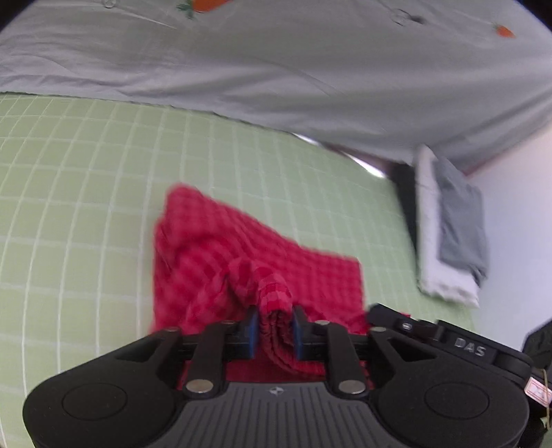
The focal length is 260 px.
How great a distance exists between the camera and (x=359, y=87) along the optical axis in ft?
1.19

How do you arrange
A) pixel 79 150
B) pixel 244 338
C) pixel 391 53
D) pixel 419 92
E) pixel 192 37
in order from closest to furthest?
pixel 244 338 → pixel 79 150 → pixel 192 37 → pixel 391 53 → pixel 419 92

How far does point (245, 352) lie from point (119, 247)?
188 millimetres

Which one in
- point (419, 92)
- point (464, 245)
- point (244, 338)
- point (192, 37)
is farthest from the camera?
point (464, 245)

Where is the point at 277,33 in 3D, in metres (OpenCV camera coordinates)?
(0.003, -0.310, 0.270)

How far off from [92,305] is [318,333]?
7.65 inches

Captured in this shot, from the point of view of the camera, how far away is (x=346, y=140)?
1.570 feet

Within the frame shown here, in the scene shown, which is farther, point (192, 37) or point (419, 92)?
point (419, 92)

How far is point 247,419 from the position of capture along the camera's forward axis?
1.93 inches

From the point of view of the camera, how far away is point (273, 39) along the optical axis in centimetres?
27.9

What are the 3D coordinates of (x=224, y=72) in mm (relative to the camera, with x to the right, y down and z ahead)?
(-79, -274, 321)

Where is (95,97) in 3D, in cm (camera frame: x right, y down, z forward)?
(-26.5, -22.6, 25.7)

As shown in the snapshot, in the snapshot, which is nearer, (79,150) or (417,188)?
(79,150)

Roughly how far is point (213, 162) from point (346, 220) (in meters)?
0.23

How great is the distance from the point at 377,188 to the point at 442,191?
15.4 cm

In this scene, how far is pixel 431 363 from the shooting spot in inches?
2.49

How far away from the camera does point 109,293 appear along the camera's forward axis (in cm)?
19.2

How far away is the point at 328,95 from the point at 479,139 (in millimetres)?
433

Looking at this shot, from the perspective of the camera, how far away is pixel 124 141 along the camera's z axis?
0.26m

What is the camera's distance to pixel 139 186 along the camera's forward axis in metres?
0.25

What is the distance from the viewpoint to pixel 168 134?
30.3cm

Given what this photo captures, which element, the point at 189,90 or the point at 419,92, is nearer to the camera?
the point at 189,90

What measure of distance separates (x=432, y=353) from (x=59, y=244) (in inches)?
11.11
